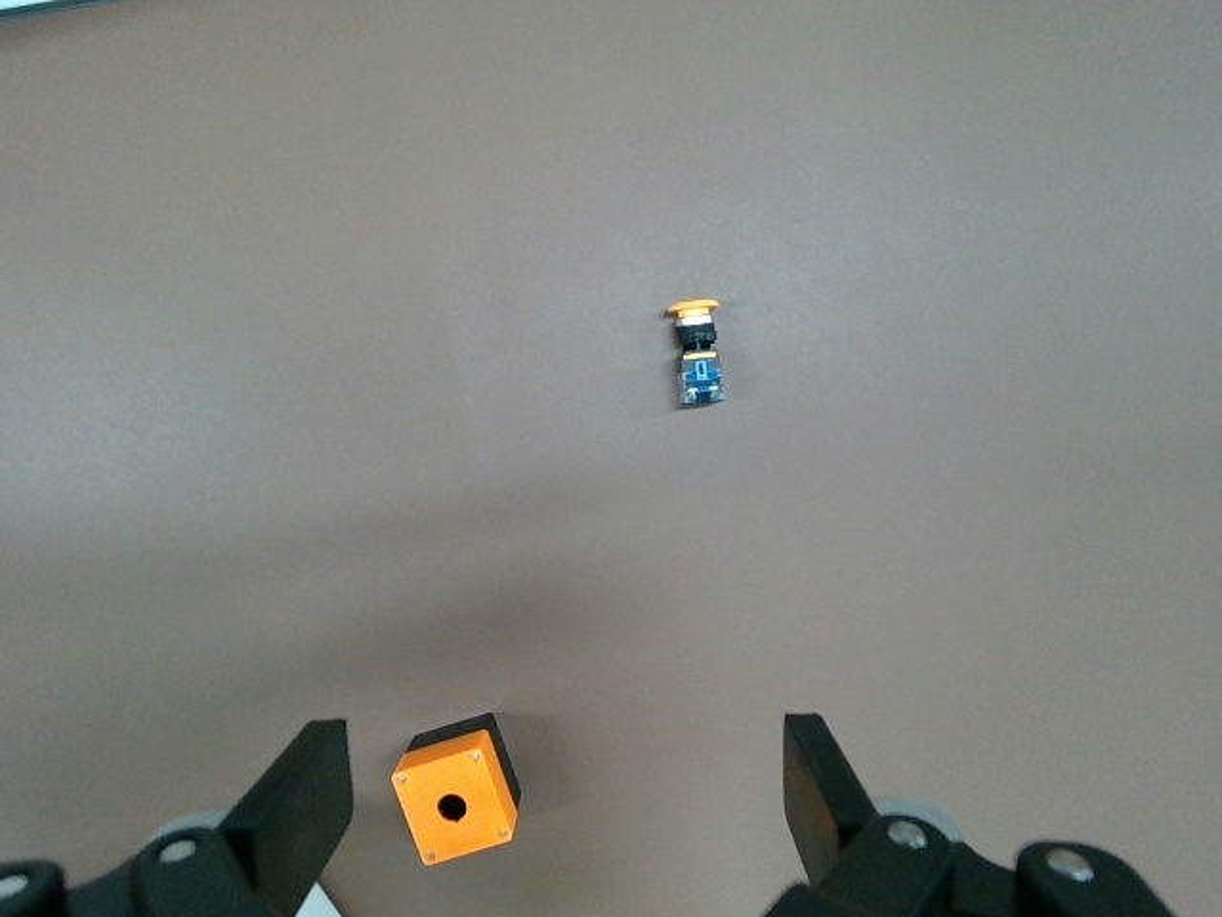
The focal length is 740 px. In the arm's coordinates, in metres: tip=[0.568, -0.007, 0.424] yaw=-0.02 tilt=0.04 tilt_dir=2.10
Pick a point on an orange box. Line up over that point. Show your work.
Orange box: at (455, 784)
Spot straight below the gripper: (607, 491)
Error right in the image ~ -0.116 m
Error up in the image ~ -0.213 m
Image right, in the arm's axes = (cos(yaw), sin(yaw)) = (cos(-0.02), sin(-0.02)) = (1.000, -0.020)
Image up, in the arm's axes = (-sin(yaw), cos(yaw)) = (0.020, 1.000)
Move = error right * image right + error up * image up = -0.116 * (1.000, -0.020) + (-0.213) * (0.020, 1.000) = (-0.120, -0.211) m
Target = tip + move = (0.568, -0.007) + (-0.120, -0.211) = (0.448, -0.218) m
Distance to move = sqrt((-0.120)**2 + (-0.211)**2) = 0.243 m
Lined up to begin with (within 0.02 m)? 0.243 >= 0.02, so no
